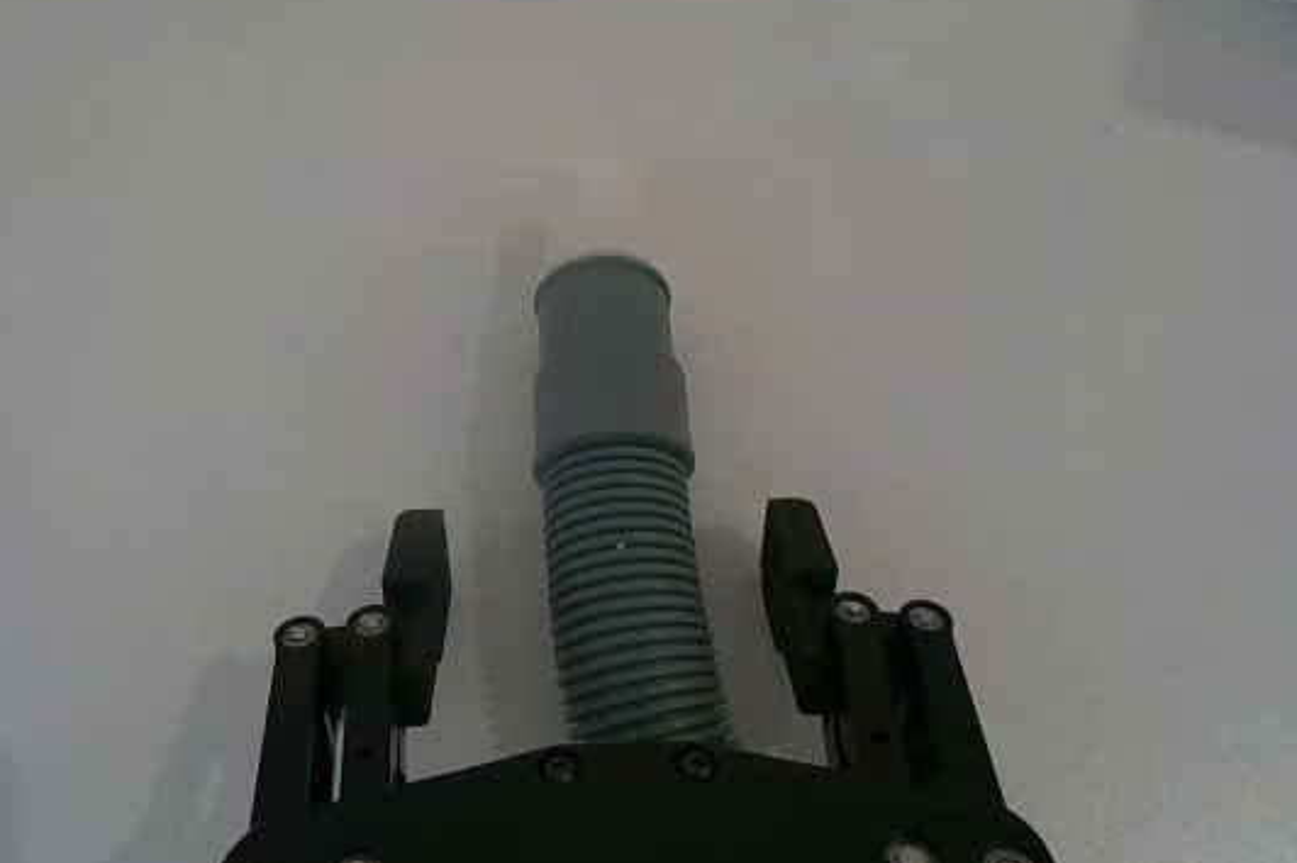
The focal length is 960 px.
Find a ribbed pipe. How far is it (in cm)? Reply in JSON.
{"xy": [630, 625], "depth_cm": 15.0}
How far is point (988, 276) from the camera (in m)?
0.204
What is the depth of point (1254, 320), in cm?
20.1
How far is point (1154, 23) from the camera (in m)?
0.245
